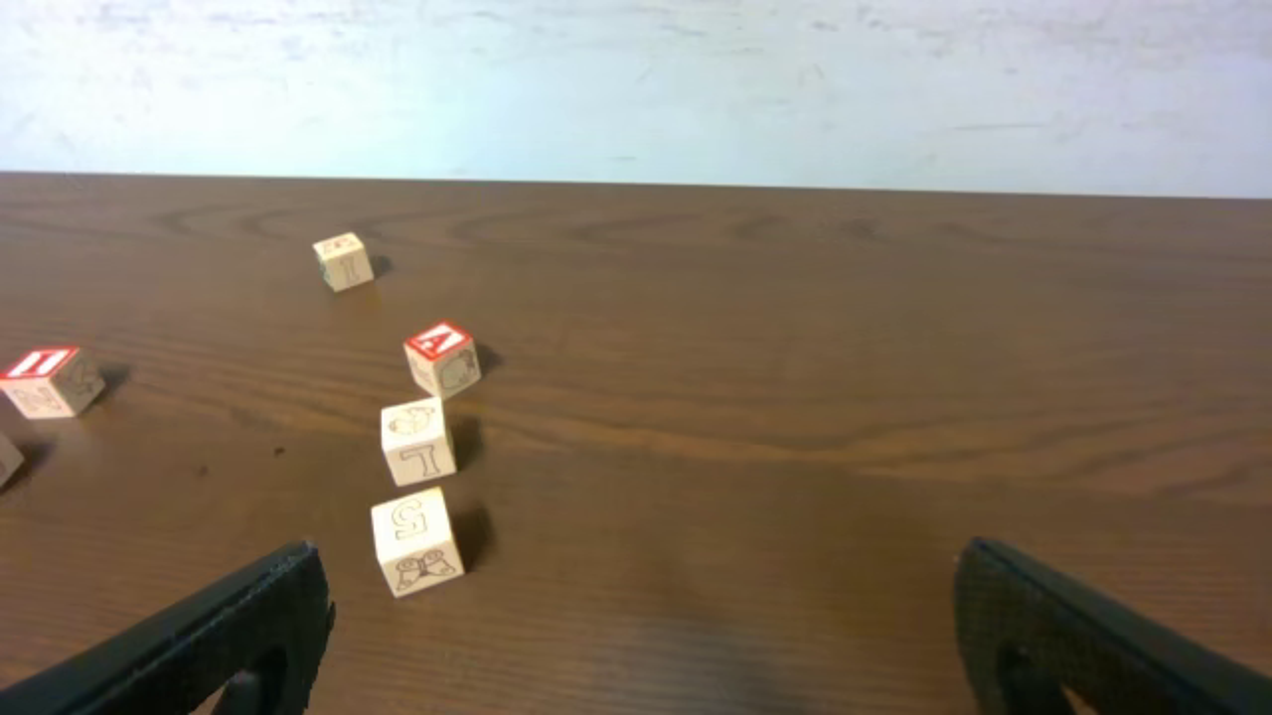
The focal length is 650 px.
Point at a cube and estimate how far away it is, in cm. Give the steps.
Location: (418, 555)
Endpoints: (401, 500), (428, 585)
Apparent size = √((428 − 401)² + (585 − 500)²) = 89 px
Actual size ≈ 3.8 cm
Depth = focal length × actual size / apparent size = 650 × 3.8 / 89 = 27.8 cm
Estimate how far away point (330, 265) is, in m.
0.462
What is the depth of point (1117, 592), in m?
0.265
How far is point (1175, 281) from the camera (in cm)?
44.8
